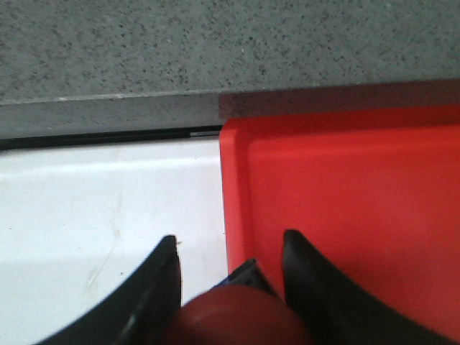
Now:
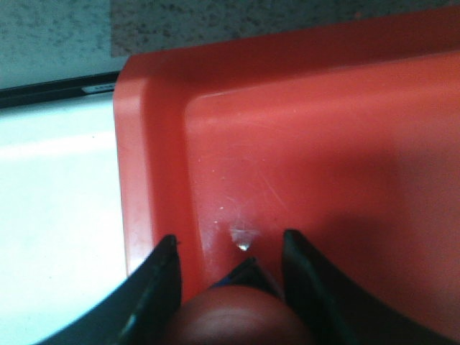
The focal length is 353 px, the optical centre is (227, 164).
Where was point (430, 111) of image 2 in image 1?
[377, 157]
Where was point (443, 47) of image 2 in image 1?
[383, 126]
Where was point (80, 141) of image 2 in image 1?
[188, 160]
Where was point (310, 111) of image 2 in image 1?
[315, 153]
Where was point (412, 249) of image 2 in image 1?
[368, 226]
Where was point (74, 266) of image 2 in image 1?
[183, 227]
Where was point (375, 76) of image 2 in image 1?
[349, 138]
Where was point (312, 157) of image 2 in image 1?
[316, 176]
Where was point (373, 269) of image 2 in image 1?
[347, 235]
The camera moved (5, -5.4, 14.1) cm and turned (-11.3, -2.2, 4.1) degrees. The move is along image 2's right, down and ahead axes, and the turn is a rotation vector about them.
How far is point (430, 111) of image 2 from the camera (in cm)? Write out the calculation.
Same point in image 1: (377, 157)
Lens distortion: small
Without the rotation = (377, 157) rotated by (11.3, 2.2, -4.1) degrees = (394, 74)
Shift in y = 74 - 111 = -37 px
Pixels from centre = 74 - 164 = -90 px
Depth = (focal length · move down - pixels from centre · move ahead) / shift = (353 · (-5.4) - (-90) · 14.1) / (-37) = (-1906.2 - (-1269)) / (-37) = -637.2 / (-37) = 17.2 cm
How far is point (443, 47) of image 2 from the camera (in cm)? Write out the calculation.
Same point in image 1: (383, 126)
Lens distortion: small
Without the rotation = (383, 126) rotated by (11.3, 2.2, -4.1) degrees = (401, 39)
Shift in x = 401 - 443 = -42 px
Pixels from centre = 401 - 227 = 174 px
Depth = (focal length · move right - pixels from centre · move ahead) / shift = (353 · 5 - 174 · 14.1) / (-42) = (1765 - 2453.4) / (-42) = -688.4 / (-42) = 16.4 cm
